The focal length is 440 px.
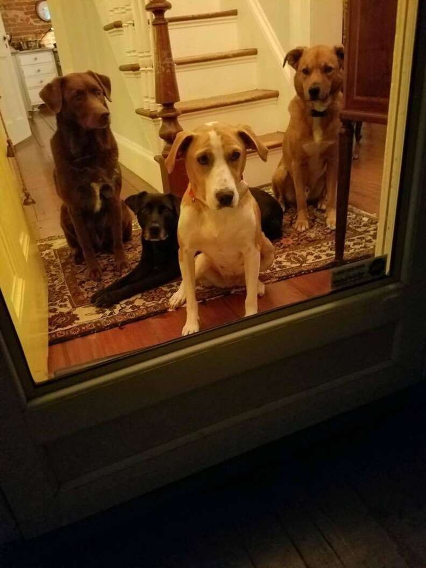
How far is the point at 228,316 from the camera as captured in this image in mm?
1626

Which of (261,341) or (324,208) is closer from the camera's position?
(261,341)

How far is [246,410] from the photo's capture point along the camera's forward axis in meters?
1.08

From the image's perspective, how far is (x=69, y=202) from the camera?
6.19 ft

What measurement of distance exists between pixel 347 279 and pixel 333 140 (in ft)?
4.47

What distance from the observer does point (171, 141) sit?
212 centimetres

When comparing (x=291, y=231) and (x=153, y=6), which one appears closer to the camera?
(x=153, y=6)

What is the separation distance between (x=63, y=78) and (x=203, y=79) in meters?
1.30

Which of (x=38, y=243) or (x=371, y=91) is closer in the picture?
(x=371, y=91)

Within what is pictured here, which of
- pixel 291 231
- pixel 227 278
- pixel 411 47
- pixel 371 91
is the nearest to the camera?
pixel 411 47

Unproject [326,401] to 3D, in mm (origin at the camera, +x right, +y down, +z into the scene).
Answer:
(295, 306, 1153)

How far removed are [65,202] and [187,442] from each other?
4.22 ft

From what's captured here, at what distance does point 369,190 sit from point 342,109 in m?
1.12

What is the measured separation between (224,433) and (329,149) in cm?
167

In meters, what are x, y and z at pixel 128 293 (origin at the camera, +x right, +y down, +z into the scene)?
(-0.34, 0.04, 1.78)

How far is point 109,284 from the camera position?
1.87 m

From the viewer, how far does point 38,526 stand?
93 centimetres

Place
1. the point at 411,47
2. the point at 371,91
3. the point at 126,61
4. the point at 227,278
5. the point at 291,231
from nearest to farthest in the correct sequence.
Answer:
1. the point at 411,47
2. the point at 371,91
3. the point at 227,278
4. the point at 291,231
5. the point at 126,61

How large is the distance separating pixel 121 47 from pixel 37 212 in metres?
1.20

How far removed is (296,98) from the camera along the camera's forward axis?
227 centimetres

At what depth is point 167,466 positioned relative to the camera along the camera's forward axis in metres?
1.03

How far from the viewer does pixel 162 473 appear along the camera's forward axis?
3.37ft

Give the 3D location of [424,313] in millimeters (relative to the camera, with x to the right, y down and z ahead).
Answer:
(544, 77, 1139)
